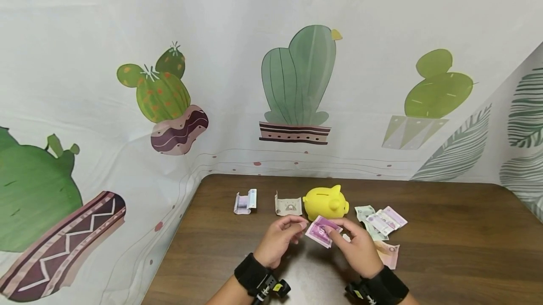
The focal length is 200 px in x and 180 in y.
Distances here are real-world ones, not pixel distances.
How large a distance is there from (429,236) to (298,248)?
340mm

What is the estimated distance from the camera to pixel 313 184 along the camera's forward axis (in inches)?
27.19

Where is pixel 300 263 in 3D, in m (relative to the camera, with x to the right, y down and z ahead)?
(0.061, 0.305, 0.501)

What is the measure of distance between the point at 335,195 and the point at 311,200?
0.063 metres

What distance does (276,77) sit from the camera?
438 millimetres

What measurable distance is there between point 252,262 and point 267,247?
0.040m

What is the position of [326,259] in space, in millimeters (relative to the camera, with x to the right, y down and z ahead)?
(125, 294, 503)

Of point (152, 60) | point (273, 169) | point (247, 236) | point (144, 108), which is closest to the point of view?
point (152, 60)

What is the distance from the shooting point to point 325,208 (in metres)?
0.522

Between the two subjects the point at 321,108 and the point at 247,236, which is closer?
the point at 321,108

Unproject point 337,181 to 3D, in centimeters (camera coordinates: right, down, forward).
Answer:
(21.2, 10.9, 69.7)

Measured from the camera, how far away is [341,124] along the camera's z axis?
1.692 feet

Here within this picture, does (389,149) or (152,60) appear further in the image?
(389,149)

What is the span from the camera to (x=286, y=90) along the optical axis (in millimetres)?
456

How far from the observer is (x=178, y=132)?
49.3 cm

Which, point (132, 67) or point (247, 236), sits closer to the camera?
point (132, 67)

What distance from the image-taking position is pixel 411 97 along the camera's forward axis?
43.9 cm

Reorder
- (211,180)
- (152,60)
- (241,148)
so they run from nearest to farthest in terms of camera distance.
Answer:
(152,60), (241,148), (211,180)

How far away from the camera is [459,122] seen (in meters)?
0.481

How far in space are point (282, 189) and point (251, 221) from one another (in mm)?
147

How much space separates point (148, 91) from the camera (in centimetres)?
40.5

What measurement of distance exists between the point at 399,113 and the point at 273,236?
1.376 feet

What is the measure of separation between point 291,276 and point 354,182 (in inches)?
14.81
